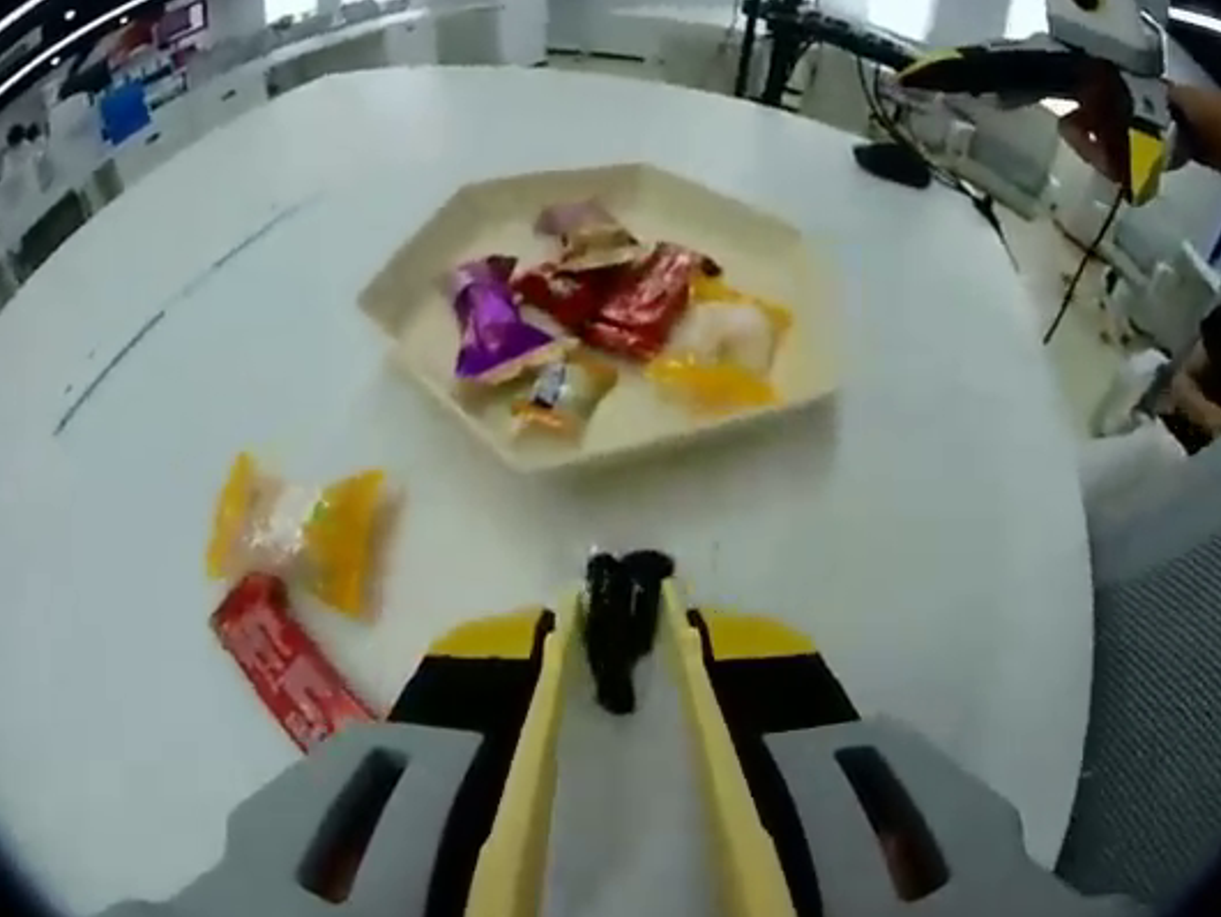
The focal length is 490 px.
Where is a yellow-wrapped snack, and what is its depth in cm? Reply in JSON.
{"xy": [713, 367], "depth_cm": 18.2}
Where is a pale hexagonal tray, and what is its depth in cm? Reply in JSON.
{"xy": [489, 217], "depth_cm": 25.9}
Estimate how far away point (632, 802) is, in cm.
10.2
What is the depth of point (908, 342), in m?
0.236
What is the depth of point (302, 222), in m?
0.291
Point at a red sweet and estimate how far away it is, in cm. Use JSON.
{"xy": [298, 685], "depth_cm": 10.1}
